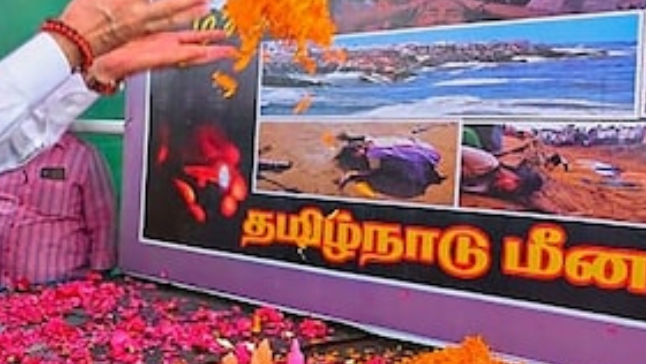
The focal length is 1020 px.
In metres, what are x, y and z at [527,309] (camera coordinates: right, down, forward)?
(0.49, 0.31, 2.56)

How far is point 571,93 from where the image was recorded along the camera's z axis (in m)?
2.45

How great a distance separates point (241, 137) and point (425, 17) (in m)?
0.84

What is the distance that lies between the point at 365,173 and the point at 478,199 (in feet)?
1.34

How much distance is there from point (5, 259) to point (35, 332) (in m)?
1.04

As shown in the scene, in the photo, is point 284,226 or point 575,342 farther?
point 284,226

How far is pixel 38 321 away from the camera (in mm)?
2968

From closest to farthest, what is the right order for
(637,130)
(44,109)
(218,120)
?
(44,109) → (637,130) → (218,120)

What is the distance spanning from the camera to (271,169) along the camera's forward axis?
323 centimetres

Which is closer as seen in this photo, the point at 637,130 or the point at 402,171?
the point at 637,130

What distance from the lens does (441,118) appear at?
2.75m

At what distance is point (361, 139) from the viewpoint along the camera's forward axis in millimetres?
2965

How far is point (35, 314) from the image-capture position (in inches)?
119

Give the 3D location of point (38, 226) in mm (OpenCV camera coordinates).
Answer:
(-1074, 172, 3781)

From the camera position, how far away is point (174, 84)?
3.59 meters

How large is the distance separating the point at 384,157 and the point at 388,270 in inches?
12.4

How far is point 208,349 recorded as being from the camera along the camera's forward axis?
8.89 feet

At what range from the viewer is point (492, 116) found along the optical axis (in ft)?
8.63

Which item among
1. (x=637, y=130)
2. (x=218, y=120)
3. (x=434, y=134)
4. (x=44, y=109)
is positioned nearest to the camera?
(x=44, y=109)

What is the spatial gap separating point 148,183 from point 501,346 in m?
1.57

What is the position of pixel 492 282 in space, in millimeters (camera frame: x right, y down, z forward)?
(421, 249, 2637)

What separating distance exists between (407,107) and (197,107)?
94cm
